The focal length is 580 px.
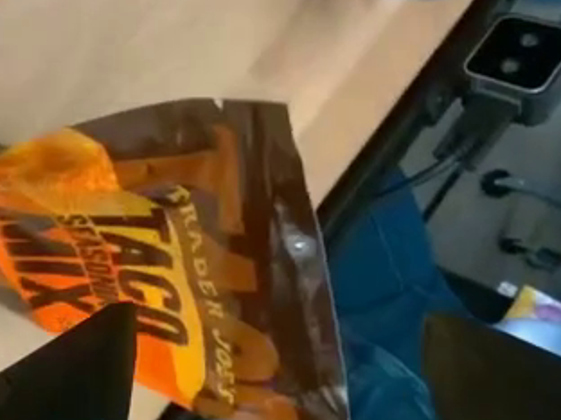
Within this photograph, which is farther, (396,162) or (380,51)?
(396,162)

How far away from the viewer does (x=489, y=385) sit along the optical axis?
84 mm

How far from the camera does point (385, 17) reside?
279mm

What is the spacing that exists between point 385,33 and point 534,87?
81 millimetres

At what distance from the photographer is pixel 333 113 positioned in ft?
0.912

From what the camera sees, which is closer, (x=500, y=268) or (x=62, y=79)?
(x=62, y=79)

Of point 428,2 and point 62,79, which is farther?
point 428,2

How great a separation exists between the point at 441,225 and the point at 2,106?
7.358 feet

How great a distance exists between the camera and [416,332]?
660mm

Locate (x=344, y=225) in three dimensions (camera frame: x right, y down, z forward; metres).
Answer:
(0.032, 0.008, 0.314)

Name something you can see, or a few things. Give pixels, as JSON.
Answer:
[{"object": "brown-orange taco packet", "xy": [151, 289]}]

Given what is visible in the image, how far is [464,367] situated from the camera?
0.090m

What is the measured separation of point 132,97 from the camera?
0.633 feet

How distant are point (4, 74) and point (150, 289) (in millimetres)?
84

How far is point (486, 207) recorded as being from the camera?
2527 millimetres

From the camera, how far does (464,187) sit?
2.329 m

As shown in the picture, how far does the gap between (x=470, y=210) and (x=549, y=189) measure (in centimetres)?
28.8

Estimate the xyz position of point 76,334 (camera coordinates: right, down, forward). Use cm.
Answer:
(-3.1, 1.9, 8.4)
